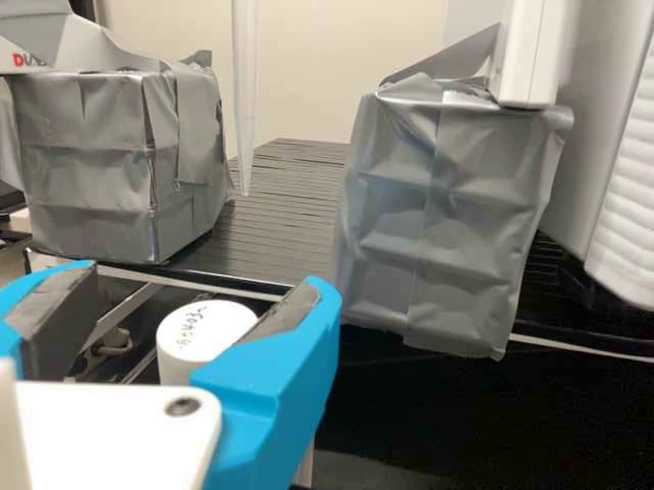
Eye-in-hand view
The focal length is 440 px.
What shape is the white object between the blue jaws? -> It is a short cylinder with a flat, round top.
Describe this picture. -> A blue gripper with dark pads is around a white cylinder with handwriting on top, in front of a dark ridged surface and two bulky objects wrapped in grey tape.
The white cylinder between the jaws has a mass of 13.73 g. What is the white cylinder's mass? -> 13.73 g
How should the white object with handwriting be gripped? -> Center it between the two jaws and close them gently on its curved sides.
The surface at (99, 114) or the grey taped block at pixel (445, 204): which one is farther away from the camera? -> The surface at (99, 114) sits farther back.
